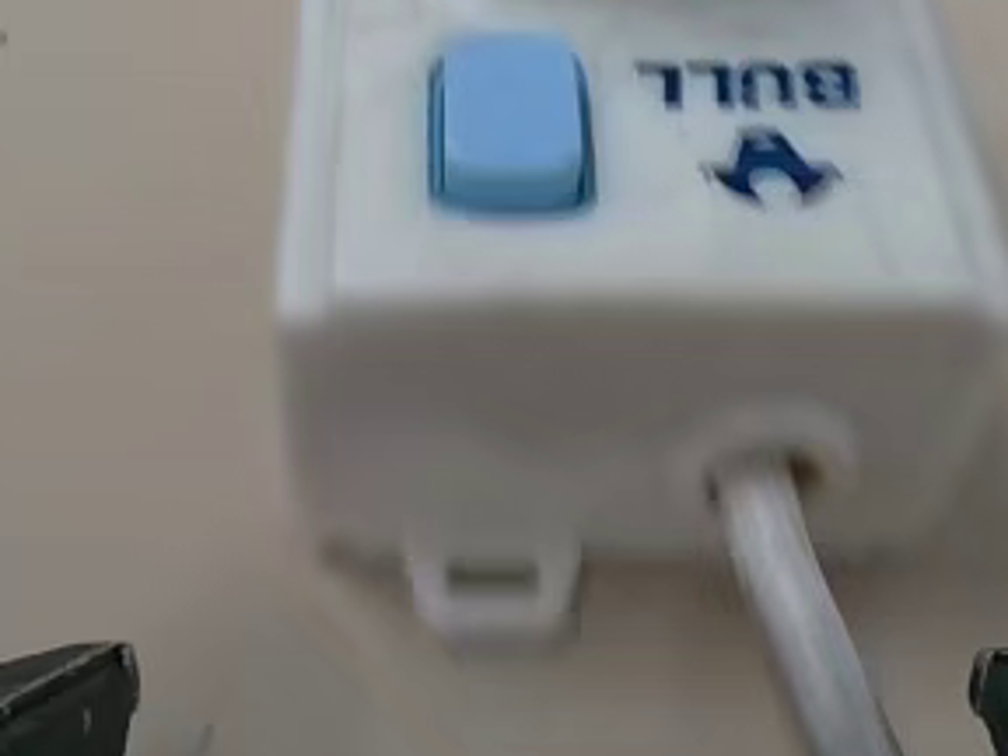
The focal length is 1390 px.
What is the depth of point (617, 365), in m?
0.106
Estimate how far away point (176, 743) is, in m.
0.119
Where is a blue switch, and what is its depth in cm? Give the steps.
Location: (512, 152)
Opposite edges: (432, 124), (586, 124)
Apparent size = 586 - 432 = 154 px
True size ≈ 1.2 cm
Distance = focal length · true size / apparent size = 1390 · 1.2 / 154 = 10.8 cm
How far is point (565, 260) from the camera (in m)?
0.103
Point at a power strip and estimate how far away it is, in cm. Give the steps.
Location: (635, 222)
Opposite edges: (288, 178), (981, 178)
Apparent size = 981 - 288 = 693 px
True size ≈ 5.6 cm
Distance = focal length · true size / apparent size = 1390 · 5.6 / 693 = 11.2 cm
